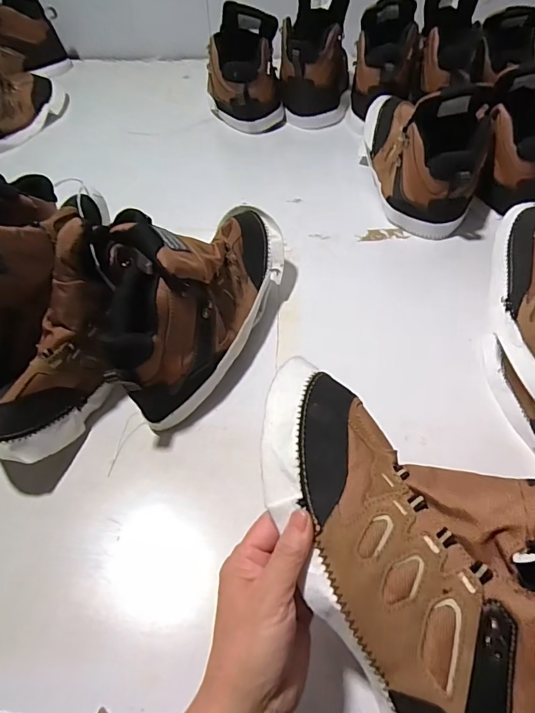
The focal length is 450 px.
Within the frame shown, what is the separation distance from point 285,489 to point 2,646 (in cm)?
26.9

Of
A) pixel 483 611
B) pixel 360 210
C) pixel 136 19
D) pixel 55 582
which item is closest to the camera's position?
pixel 483 611

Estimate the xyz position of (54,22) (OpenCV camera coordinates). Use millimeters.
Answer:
(-468, -735, 994)

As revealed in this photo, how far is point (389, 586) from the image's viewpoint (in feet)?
0.872

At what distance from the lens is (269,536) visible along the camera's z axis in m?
0.292

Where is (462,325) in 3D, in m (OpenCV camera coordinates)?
(0.238, -0.038, 0.550)

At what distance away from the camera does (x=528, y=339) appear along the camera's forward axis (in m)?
0.397

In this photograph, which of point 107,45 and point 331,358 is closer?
point 331,358

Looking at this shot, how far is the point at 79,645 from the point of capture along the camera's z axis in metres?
0.358

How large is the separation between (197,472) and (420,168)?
1.549 feet

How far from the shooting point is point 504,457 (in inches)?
17.02

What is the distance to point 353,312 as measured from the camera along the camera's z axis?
1.893ft

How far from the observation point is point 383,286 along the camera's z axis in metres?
0.600

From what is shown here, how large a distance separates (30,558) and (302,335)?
0.355 metres

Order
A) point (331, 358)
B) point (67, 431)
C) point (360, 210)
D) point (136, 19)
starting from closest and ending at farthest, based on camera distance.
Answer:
point (67, 431)
point (331, 358)
point (360, 210)
point (136, 19)

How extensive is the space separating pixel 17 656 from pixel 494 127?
774 millimetres

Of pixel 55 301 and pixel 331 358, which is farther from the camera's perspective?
pixel 331 358

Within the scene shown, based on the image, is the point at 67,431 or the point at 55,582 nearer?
the point at 55,582

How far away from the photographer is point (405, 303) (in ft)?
1.916

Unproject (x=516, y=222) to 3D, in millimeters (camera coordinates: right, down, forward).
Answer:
(248, -134, 451)

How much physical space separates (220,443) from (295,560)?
8.06 inches

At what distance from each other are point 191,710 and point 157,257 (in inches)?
12.81

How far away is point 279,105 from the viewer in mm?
834
